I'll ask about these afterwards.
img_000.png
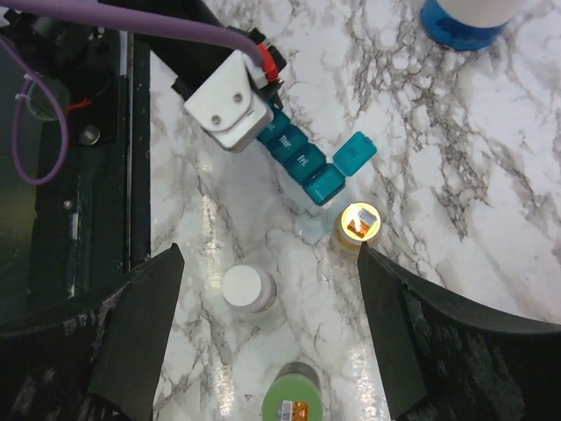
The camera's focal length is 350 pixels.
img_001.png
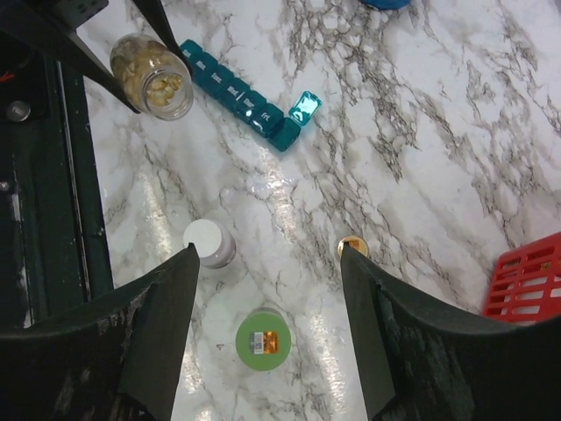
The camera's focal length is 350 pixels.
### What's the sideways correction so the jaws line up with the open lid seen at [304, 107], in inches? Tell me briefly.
Just about 1.4 in to the right.

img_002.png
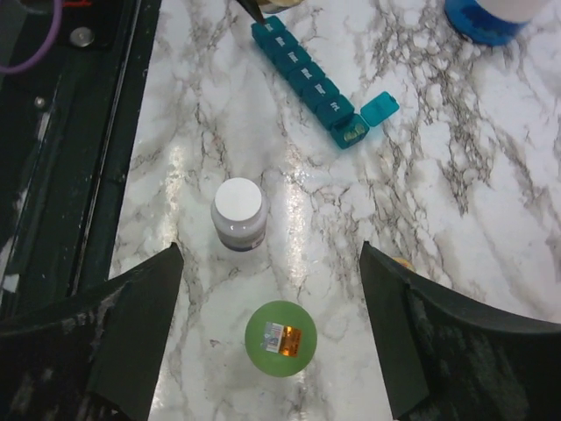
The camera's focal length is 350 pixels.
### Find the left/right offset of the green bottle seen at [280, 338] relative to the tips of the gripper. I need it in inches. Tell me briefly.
0.2 in to the right, roughly.

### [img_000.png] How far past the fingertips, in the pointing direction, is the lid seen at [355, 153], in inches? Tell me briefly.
7.5 in along the approach axis.

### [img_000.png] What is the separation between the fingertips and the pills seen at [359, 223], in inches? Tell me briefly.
My estimate: 7.4 in.

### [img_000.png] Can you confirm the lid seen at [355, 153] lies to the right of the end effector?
Yes.

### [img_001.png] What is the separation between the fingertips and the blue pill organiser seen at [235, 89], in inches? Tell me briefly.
The gap is 13.8 in.

